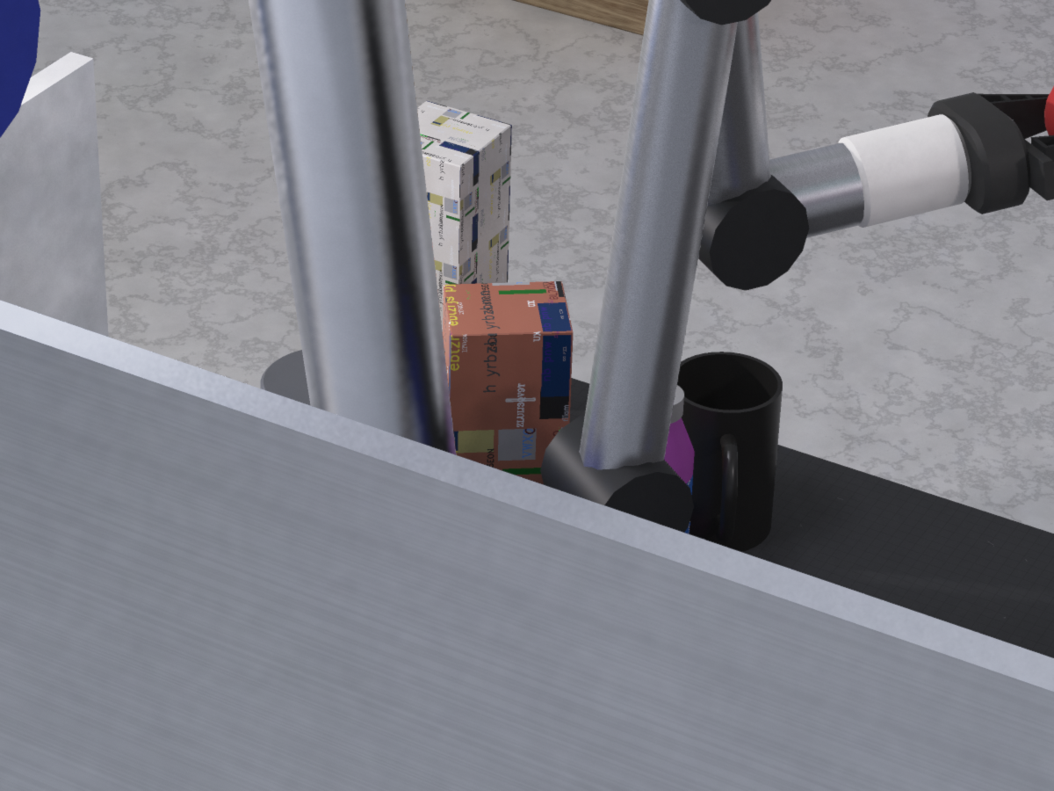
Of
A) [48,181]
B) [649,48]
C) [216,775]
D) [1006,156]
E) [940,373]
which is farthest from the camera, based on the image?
[940,373]

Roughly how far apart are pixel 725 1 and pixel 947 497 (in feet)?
5.65

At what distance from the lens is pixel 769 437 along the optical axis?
1.98 m

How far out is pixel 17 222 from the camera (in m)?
2.26

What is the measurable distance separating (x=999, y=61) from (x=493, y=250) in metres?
2.08

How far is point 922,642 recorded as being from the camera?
49.01 inches

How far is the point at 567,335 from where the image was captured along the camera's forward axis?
78.80 inches

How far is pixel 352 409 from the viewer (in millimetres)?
1631

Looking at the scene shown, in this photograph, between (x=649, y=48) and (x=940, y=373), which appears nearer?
(x=649, y=48)

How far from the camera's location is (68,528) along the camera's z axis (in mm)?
1466

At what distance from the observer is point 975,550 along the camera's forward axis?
2026 millimetres

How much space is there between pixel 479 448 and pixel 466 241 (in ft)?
0.47

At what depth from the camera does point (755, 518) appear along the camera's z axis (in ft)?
6.59

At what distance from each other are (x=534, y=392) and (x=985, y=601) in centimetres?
31.7

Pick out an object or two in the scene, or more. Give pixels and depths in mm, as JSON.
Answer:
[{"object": "mug", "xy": [732, 445], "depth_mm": 1952}]

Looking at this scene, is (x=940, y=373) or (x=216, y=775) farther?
(x=940, y=373)

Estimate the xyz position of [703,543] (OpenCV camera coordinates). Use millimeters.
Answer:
(73, 61, 1298)

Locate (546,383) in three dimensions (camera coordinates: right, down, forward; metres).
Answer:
(0.013, -0.008, 2.020)
